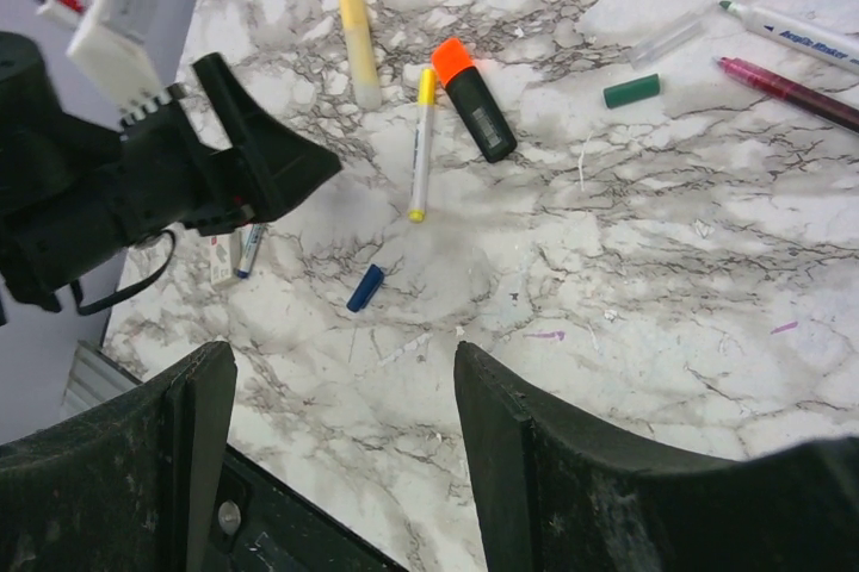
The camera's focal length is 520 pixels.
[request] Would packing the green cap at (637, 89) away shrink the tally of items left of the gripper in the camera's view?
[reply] No
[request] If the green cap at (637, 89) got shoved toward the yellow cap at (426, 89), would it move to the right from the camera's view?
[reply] No
